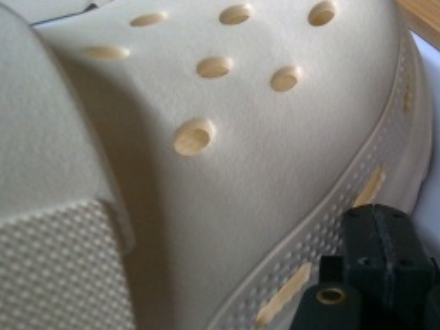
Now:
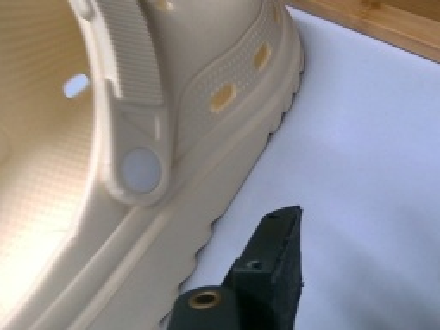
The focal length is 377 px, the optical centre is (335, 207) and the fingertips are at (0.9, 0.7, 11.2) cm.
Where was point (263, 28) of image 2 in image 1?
[385, 137]
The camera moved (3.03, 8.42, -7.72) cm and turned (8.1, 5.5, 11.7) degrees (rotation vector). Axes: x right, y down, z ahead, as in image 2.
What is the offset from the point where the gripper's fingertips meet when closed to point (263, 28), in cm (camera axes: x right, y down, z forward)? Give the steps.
Same point in image 1: (385, 137)
Lens distortion: small
With the camera's turn undone = (385, 137) rotated by (-8.1, -5.5, -11.7) degrees = (339, 186)
Shift in y = 186 - 28 = 158 px
Pixels from centre = 186 - 207 = -21 px
Depth = (focal length * move down - pixels from centre * move ahead) / shift = (377 * 8.42 - (-21) * (-7.72)) / 158 = (3174.34 - 162.12) / 158 = 3012.22 / 158 = 19.1 cm
Right of the camera = (x - centre x) * depth / focal length = (263 - 335) * 19.1 / 377 = -3.6 cm
Down from the camera = (y - centre y) * depth / focal length = (28 - 207) * 19.1 / 377 = -9.1 cm
Offset = (right, down, depth) - fingertips = (-3.6, -9.1, 19.1) - (0.9, 0.7, 11.2) = (-4.5, -9.8, 7.9) cm
Is that point where the fingertips would close? no
